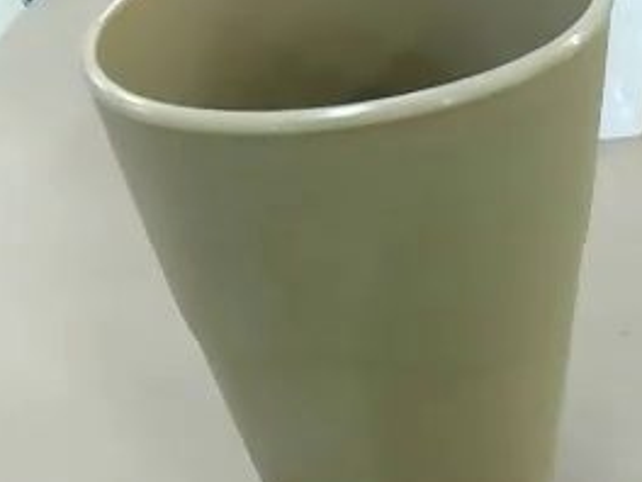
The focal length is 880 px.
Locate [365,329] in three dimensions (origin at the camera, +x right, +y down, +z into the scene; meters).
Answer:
(0.007, 0.013, 0.131)

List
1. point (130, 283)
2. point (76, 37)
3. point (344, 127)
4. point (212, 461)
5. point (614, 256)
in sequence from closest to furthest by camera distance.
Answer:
point (344, 127)
point (212, 461)
point (614, 256)
point (130, 283)
point (76, 37)

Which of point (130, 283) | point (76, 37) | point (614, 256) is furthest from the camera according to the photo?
point (76, 37)

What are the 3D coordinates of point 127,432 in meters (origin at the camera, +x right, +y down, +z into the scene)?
(-0.065, 0.063, 0.286)

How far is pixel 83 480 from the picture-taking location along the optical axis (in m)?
0.27

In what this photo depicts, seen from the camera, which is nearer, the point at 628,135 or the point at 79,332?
the point at 79,332

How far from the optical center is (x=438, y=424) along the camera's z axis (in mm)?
148

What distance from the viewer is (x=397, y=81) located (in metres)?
0.17

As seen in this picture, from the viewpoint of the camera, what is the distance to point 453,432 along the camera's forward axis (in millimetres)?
150

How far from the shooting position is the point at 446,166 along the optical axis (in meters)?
0.11

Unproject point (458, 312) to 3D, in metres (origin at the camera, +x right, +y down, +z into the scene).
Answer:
(0.021, 0.011, 0.131)

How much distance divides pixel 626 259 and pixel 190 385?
16.5 centimetres

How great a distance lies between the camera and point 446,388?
0.14 metres

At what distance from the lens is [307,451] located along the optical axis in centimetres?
15.8

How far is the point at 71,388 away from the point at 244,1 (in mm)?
190

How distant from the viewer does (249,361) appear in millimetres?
145

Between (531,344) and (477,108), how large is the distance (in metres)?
0.06

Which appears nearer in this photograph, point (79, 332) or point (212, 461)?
point (212, 461)

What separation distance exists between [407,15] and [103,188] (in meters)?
0.27

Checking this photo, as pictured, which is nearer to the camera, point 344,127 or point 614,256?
point 344,127

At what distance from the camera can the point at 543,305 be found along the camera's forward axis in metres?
0.14

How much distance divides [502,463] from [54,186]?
0.32 metres
